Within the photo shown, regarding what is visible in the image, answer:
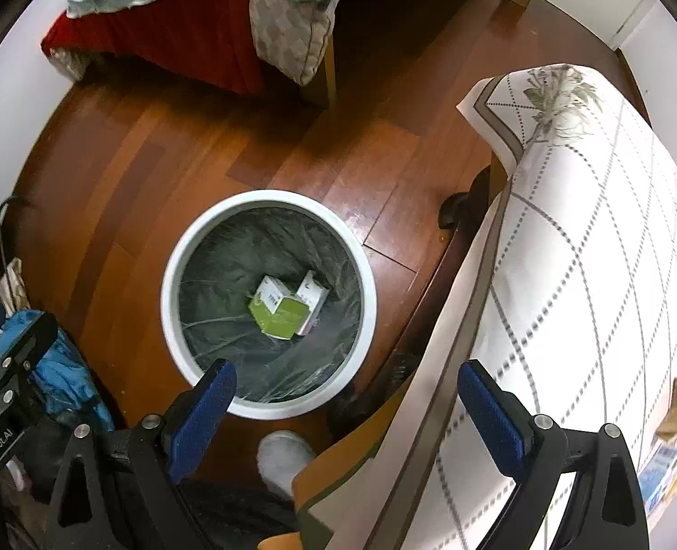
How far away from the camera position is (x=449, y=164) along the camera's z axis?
58.2cm

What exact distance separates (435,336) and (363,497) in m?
0.12

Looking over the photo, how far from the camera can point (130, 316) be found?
22.32 inches

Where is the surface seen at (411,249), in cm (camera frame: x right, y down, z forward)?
(14.9, -5.1, 56.1)

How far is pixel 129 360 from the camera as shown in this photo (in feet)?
1.81

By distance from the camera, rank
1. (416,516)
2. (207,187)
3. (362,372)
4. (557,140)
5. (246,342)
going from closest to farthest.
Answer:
(416,516)
(557,140)
(246,342)
(362,372)
(207,187)

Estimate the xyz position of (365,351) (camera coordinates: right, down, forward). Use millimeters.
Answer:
(27, 76, 274)

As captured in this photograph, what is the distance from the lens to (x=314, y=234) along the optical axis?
0.34m

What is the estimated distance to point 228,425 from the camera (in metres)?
0.53

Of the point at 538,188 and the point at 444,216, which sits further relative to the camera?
the point at 444,216

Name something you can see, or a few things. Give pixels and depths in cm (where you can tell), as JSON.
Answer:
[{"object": "white cardboard box", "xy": [312, 295], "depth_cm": 50.0}, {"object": "green-and-white cardboard box", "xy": [280, 310], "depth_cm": 44.0}, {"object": "reddish-brown wooden floor", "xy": [165, 165], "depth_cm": 61.6}, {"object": "round white waste bin", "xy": [167, 302], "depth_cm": 28.7}, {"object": "white tablecloth", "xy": [590, 265]}]

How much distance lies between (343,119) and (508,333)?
63.5cm

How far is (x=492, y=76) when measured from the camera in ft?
2.06

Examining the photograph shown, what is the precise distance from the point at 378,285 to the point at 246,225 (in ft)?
0.99

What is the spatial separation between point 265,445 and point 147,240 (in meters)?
0.56

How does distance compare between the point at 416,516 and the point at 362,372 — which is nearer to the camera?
the point at 416,516

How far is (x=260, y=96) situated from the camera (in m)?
0.63

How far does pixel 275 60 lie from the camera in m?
0.39
